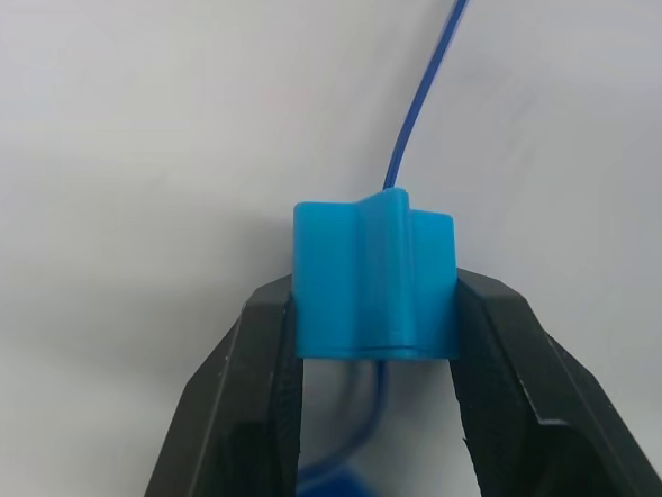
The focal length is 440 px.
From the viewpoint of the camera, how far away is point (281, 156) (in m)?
0.110

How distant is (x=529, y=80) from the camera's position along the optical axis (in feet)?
0.379

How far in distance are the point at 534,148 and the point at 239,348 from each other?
0.090 metres

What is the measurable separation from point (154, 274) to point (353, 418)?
0.055m

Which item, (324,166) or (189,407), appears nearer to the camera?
(189,407)

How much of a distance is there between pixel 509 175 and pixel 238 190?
68mm

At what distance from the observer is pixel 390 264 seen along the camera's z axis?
79 millimetres

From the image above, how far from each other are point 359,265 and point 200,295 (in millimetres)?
40

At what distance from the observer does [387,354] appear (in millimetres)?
77

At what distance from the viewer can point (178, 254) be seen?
104 millimetres

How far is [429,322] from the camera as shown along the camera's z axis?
0.081m

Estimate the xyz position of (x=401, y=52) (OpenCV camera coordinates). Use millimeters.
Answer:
(18, -51, 114)

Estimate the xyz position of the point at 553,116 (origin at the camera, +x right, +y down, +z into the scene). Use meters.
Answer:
(0.058, -0.035, 0.115)

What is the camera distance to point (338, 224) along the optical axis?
8.8 cm

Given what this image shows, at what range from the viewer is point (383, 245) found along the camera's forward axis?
81 millimetres

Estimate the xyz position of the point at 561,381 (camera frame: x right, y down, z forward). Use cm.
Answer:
(3.3, 1.9, 6.2)

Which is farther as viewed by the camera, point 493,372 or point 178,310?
point 178,310

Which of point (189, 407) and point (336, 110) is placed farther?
point (336, 110)

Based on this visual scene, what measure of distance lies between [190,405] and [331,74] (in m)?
0.086

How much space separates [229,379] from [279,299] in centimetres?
2.0

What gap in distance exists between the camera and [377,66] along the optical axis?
114 mm
